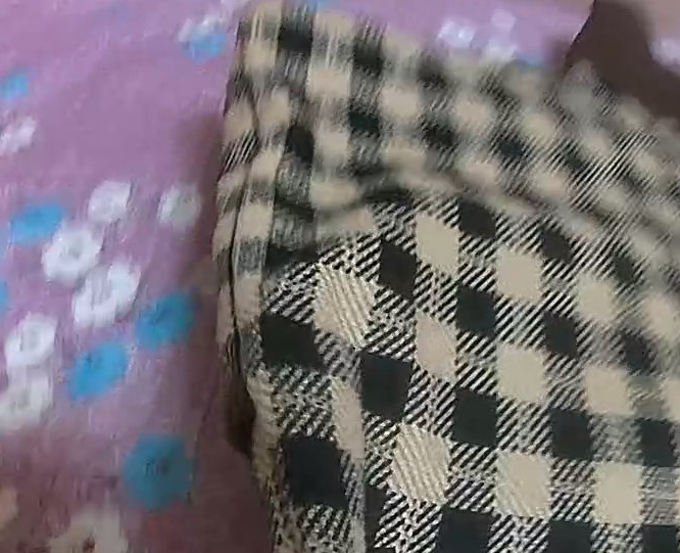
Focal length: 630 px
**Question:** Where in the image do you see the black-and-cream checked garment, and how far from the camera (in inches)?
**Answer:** x=604, y=357, 6.9 in

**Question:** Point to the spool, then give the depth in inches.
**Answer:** Not found.

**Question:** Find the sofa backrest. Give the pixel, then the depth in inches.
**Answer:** Not in view.

